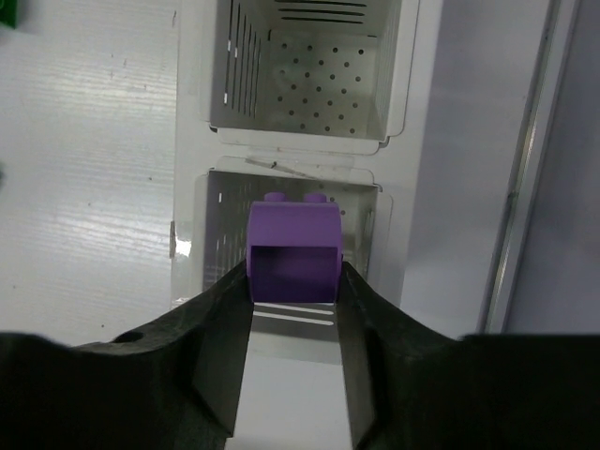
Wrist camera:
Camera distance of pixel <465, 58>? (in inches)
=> Estimated at 10.5in.
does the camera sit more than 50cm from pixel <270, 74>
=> No.
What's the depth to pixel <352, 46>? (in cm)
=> 24.5cm.
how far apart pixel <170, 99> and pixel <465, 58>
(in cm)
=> Roughly 22.4cm.
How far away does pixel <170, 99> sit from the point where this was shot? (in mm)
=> That's 284mm.
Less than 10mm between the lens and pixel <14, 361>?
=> No.
